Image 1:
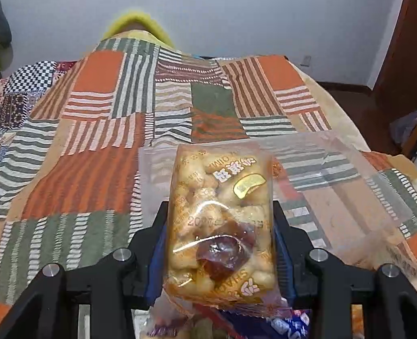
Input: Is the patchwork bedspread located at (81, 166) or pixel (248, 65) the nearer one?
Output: The patchwork bedspread located at (81, 166).
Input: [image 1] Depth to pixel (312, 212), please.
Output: Approximately 28.7 cm.
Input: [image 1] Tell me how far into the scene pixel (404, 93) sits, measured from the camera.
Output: Approximately 156.2 cm.
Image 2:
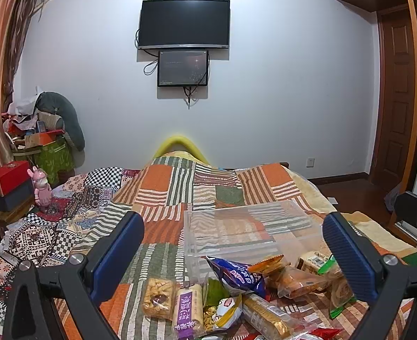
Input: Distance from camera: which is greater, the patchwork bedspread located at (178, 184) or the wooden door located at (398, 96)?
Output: The wooden door.
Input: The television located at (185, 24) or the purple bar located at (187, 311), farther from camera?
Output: The television.
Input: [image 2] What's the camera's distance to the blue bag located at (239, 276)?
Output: Approximately 26.8 cm.
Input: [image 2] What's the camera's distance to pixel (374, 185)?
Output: Approximately 192.7 cm.
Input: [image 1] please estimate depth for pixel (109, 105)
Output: Approximately 53.2 cm.
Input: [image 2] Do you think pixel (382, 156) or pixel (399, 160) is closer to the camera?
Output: Pixel (399, 160).
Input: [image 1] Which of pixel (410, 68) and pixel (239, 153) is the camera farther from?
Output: Pixel (410, 68).
